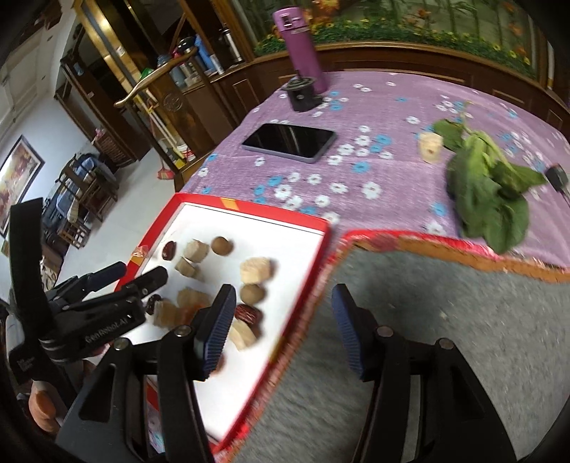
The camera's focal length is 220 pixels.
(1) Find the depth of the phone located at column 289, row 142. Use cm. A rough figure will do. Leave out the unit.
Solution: 33
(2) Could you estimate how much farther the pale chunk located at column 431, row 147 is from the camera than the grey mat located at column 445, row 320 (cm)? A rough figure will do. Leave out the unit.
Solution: 8
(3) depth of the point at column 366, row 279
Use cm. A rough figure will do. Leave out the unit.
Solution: 18
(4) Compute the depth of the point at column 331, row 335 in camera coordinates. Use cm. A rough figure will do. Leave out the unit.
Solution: 17
